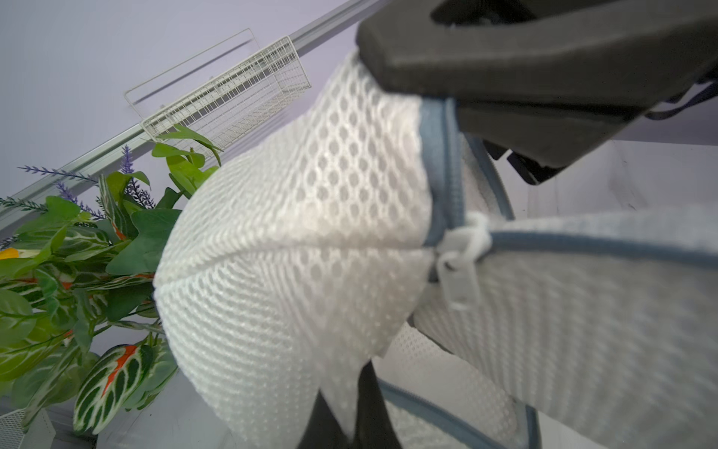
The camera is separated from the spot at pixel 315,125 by 0.06 m.
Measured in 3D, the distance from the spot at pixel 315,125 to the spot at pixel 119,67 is 0.57 m.
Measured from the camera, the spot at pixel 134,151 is 0.46 m away.
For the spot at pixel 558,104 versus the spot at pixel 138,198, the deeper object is the spot at pixel 138,198.
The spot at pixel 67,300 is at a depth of 0.16 m.
